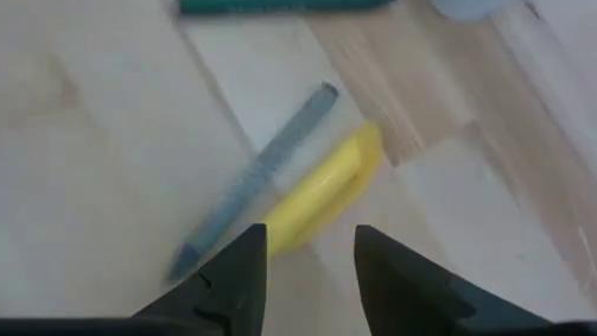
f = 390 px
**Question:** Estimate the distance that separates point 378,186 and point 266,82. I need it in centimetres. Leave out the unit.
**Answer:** 5.7

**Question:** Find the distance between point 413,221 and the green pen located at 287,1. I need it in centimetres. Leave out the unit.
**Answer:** 9.6

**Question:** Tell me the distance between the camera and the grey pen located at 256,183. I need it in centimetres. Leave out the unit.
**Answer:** 13.6

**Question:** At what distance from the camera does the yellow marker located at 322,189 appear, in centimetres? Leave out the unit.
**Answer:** 13.3

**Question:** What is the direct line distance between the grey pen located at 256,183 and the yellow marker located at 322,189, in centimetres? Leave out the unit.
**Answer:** 2.3

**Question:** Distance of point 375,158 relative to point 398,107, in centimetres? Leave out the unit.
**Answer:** 2.5

